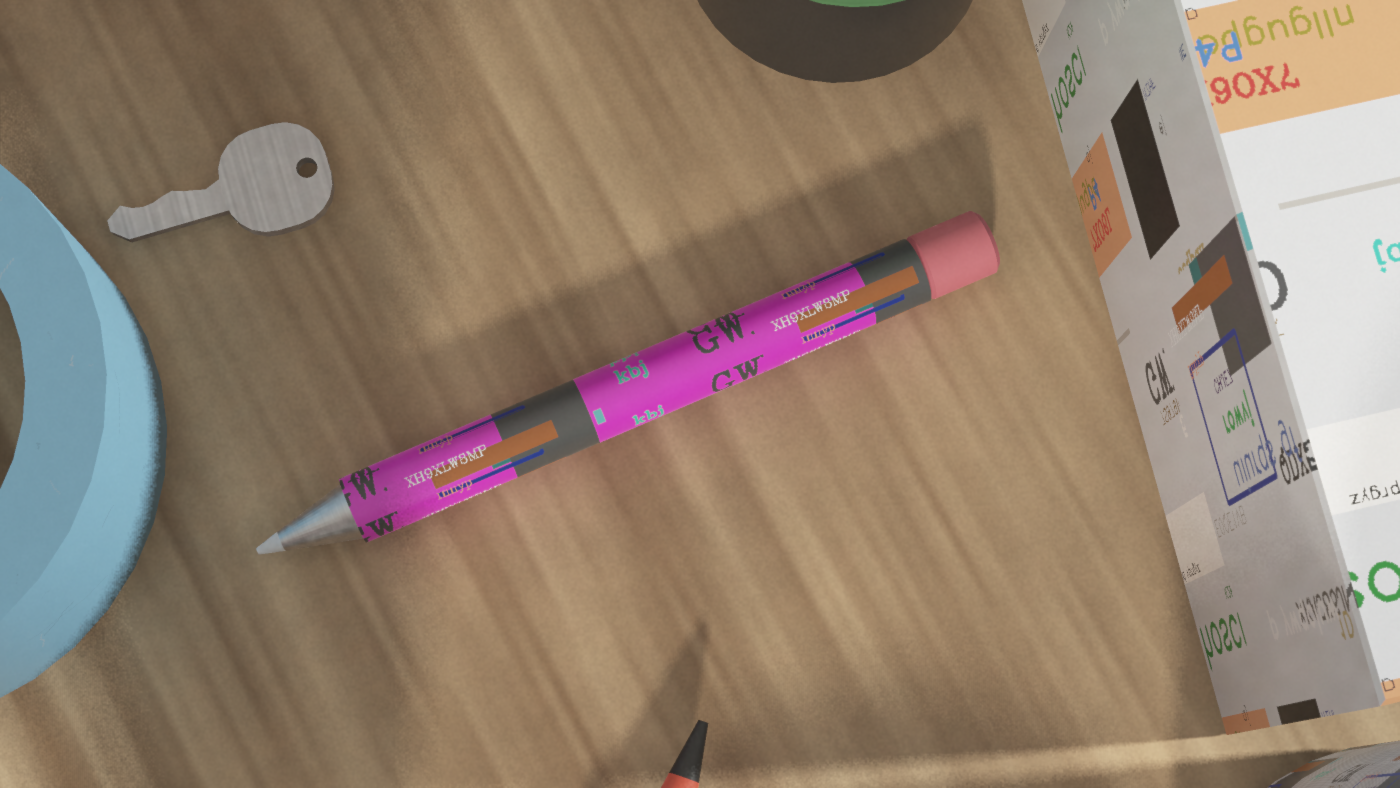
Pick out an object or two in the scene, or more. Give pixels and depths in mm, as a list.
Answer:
- key (246,189): 420 mm

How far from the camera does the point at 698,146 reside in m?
0.428

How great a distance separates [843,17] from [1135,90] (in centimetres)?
5.5

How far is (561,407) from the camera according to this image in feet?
1.325

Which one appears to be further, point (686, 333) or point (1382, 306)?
point (686, 333)

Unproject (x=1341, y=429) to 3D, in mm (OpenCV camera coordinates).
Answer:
(95, 5, 330)

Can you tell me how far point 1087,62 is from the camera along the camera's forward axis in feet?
1.308

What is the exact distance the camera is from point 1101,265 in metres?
0.420

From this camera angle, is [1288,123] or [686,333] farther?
[686,333]

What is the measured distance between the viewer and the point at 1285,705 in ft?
1.206

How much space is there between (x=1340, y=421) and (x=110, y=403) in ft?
0.645

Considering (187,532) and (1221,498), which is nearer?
(1221,498)

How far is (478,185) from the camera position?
0.425 m

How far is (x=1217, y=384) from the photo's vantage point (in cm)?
36.5

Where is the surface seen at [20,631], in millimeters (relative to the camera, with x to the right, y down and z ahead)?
(-113, 40, 372)

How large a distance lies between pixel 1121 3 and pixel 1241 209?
0.170ft

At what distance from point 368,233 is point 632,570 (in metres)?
0.081

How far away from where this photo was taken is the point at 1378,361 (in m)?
0.332
